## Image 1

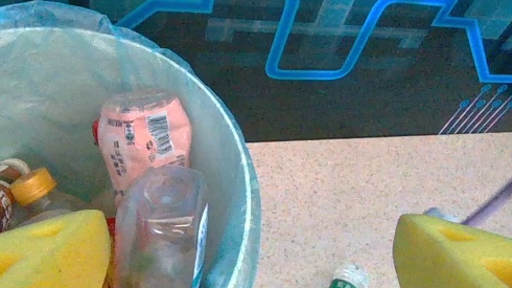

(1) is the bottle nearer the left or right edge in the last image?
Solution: Left
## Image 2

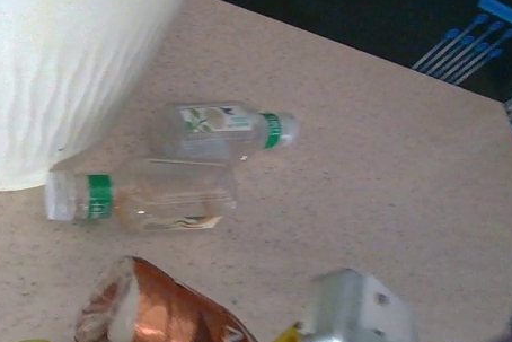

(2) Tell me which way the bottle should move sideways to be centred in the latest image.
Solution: Right
